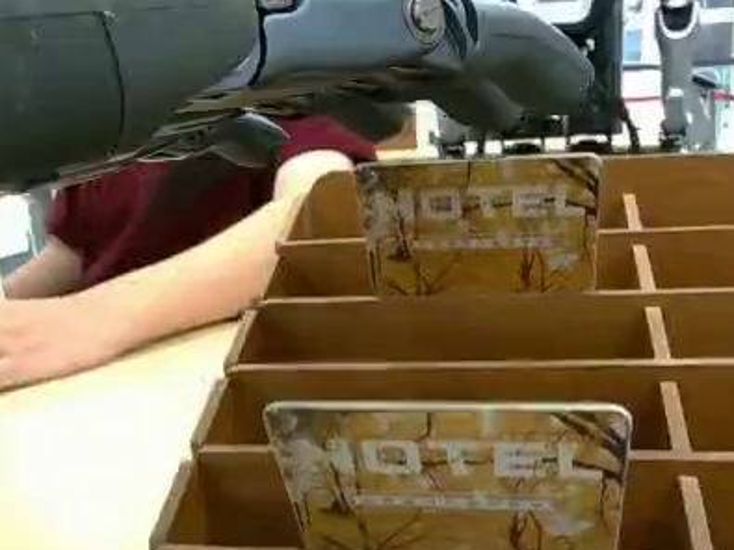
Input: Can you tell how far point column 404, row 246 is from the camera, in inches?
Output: Around 7.5 inches
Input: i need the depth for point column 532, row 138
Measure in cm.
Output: Around 180.3 centimeters
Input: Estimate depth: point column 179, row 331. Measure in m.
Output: Around 0.590 meters
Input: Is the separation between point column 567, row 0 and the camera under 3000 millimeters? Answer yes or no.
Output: Yes
